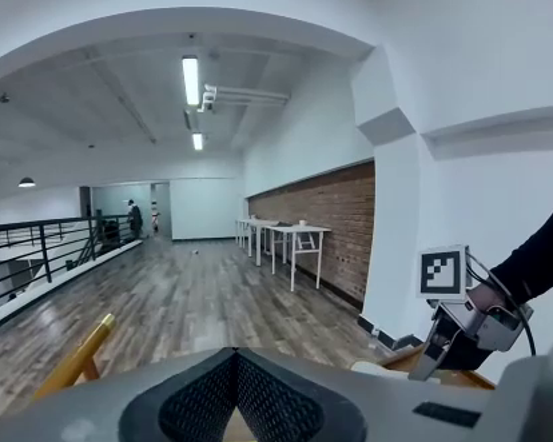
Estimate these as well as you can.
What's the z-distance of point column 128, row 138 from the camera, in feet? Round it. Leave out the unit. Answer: 15
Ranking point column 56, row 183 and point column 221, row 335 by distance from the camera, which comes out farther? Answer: point column 56, row 183
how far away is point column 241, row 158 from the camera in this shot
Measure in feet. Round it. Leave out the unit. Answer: 20
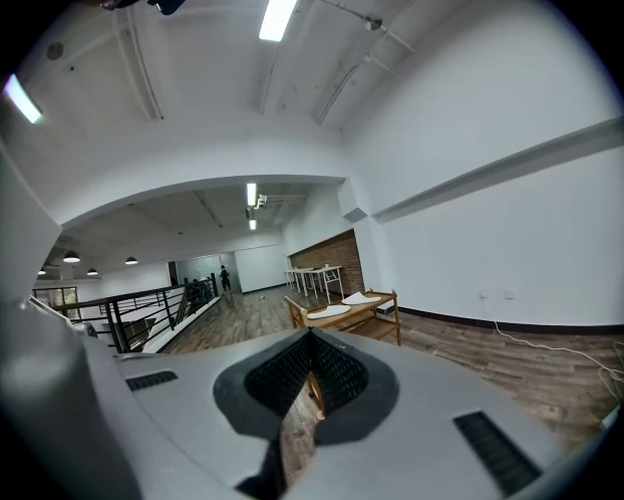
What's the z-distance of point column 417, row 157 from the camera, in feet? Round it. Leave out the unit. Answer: 4
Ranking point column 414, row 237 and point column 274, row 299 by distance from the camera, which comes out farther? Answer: point column 274, row 299
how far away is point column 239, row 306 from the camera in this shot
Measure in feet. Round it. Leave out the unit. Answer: 14
